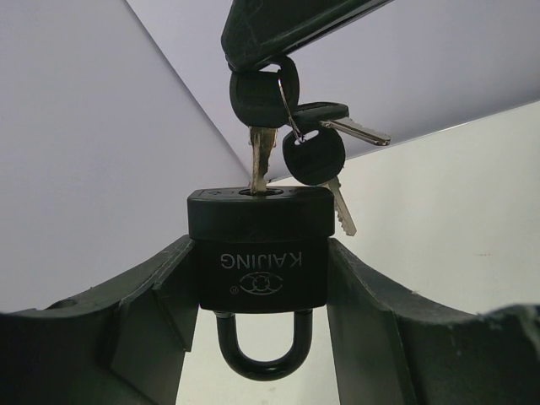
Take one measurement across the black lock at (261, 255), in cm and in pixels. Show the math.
Actual size ≈ 4.3 cm
Edge pixels: (260, 196), (263, 312)
Size in the image = √((263 - 260)² + (312 - 196)²) = 116 px
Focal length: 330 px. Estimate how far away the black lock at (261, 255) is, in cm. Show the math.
Depth = focal length × actual size / size in the image = 330 × 4.3 / 116 = 12.2 cm
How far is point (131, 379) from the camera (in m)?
0.075
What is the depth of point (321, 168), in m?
0.148
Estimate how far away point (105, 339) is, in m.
0.063
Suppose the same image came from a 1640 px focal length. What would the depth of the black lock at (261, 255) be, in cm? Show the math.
Depth = focal length × actual size / size in the image = 1640 × 4.3 / 116 = 60.8 cm
